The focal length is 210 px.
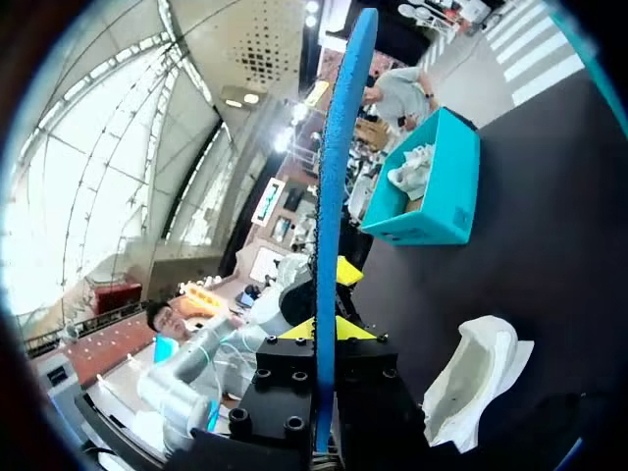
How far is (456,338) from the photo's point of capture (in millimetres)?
289

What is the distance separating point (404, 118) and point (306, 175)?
5739mm

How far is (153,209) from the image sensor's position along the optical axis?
157.62 inches

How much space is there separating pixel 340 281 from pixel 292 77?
682.6 centimetres

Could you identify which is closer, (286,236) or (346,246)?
(346,246)

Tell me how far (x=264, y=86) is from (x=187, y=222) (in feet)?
16.275

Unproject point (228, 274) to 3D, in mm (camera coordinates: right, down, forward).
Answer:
(-3698, 1218, 6987)

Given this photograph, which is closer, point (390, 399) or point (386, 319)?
point (390, 399)

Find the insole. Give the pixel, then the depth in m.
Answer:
[339, 148], 0.056 m

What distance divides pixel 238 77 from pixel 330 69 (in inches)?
114.73

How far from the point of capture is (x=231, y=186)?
6390 millimetres

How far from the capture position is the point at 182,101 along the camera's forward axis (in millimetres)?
3282

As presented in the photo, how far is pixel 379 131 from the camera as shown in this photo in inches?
188.43

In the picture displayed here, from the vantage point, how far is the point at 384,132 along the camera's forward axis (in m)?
4.778

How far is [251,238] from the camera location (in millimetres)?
7012

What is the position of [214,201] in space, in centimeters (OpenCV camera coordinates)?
(-378.8, -133.2, 608.5)

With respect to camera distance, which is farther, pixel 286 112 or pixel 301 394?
pixel 286 112

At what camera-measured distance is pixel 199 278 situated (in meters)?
6.184
